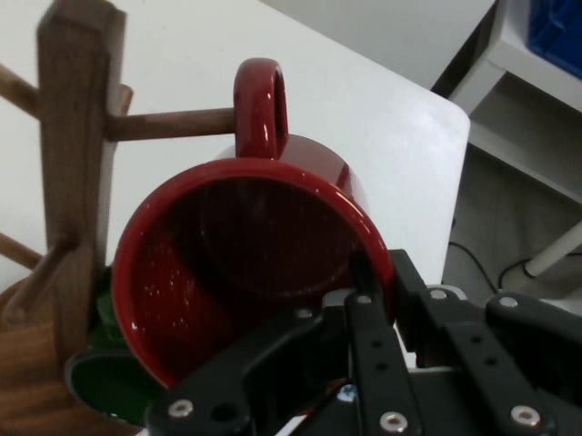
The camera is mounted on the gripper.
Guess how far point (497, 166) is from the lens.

Somewhere near 171.0 cm.

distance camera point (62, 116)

Estimated at 18.8 cm.

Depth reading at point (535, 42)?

Close to 114.4 cm.

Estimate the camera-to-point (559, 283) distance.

About 152.0 cm from the camera.

